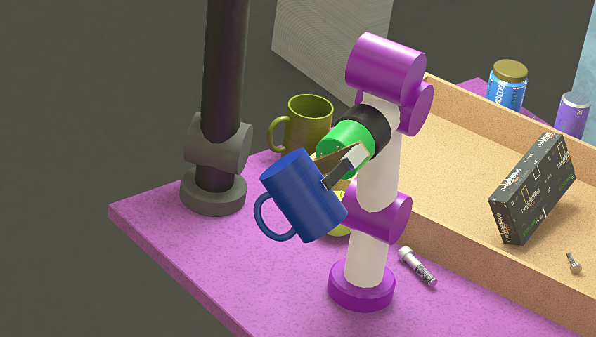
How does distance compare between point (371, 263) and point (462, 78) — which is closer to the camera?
point (371, 263)

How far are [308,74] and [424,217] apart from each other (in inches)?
91.87

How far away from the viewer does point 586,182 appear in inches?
110.96

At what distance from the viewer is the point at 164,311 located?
3854 mm

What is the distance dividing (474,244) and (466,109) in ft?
1.485

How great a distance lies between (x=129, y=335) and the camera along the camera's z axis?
3.766 meters

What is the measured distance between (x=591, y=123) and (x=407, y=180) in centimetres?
73.7

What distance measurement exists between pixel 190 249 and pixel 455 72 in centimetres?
259.5

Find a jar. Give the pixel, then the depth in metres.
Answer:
(507, 84), 2.872 metres

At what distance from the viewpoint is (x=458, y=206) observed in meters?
2.711

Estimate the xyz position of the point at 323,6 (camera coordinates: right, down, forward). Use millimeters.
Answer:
(76, -480, 4697)

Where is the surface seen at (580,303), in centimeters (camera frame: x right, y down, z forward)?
(43.5, 20.8, 244.1)

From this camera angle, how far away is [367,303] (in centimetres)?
243.0

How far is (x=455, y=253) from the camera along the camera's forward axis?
254.2 centimetres

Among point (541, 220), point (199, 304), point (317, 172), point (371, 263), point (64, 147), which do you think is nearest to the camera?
point (317, 172)

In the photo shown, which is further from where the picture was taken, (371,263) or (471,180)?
(471,180)

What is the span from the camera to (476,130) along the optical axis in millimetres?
2909

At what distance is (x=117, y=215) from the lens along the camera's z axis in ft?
8.478
